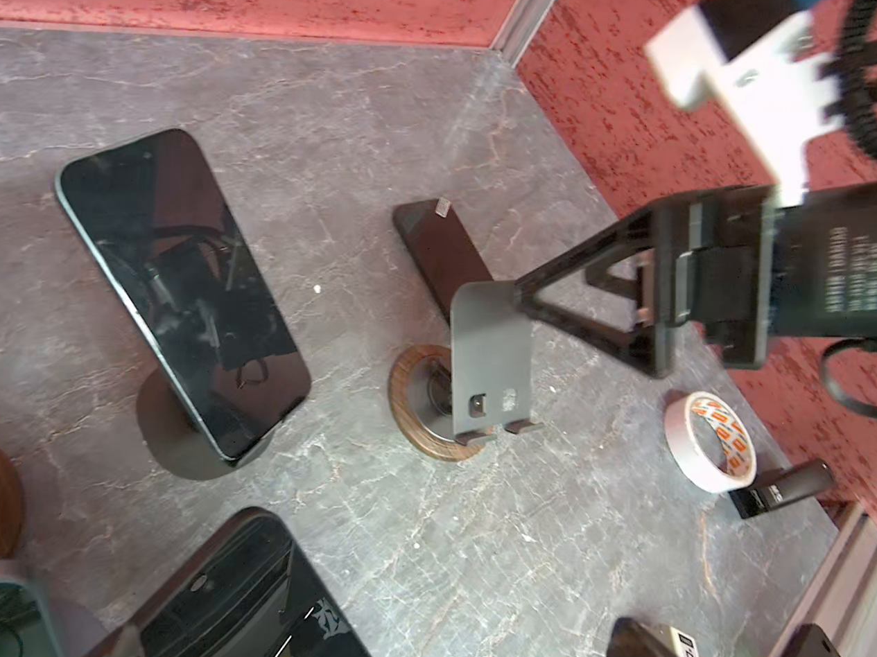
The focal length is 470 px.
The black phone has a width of 0.067m.
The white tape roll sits 0.489m from the camera.
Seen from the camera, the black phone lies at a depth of 0.211m.
